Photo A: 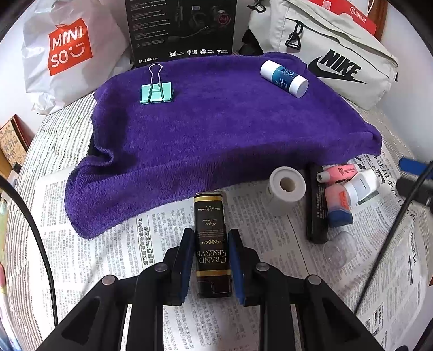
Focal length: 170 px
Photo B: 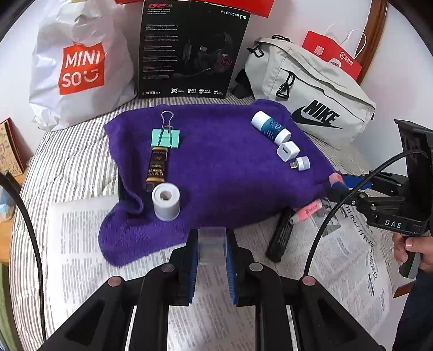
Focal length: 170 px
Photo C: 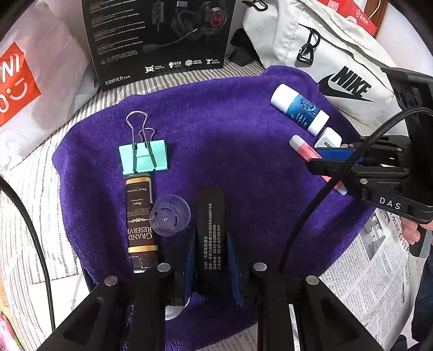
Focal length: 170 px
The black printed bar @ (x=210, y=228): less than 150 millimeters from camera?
Yes
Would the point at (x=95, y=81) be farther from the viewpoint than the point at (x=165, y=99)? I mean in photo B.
No
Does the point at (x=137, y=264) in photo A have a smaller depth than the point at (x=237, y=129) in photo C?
Yes
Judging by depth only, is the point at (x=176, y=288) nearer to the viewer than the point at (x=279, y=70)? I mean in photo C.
Yes
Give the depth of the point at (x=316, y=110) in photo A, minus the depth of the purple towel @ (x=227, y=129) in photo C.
38 millimeters
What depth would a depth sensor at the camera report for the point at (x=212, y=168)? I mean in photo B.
244 millimeters
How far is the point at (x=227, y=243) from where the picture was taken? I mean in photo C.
109 millimeters
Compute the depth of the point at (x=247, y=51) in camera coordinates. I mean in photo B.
374 millimeters
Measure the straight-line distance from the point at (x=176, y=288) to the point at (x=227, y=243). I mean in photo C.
53 millimeters
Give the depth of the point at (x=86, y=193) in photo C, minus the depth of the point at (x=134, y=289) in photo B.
51 millimeters
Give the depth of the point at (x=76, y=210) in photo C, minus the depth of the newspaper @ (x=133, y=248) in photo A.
-21 millimeters
